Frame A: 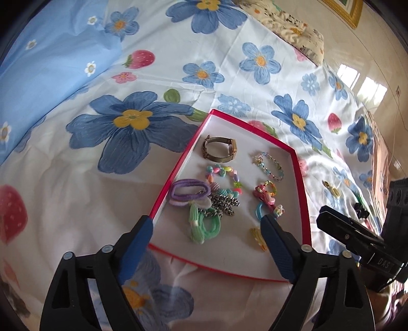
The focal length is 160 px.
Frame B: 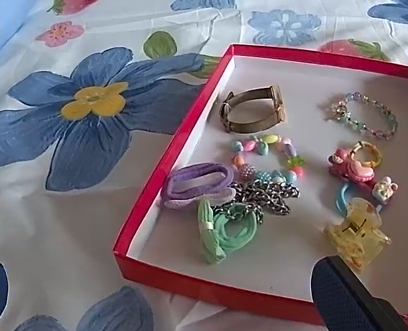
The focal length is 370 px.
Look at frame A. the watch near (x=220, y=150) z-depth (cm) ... 27.2
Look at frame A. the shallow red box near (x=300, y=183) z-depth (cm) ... 25.9
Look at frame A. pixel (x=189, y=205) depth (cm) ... 17.7
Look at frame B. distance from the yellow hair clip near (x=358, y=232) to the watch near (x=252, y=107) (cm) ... 17.8
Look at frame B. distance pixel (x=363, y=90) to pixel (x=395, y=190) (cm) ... 14.6
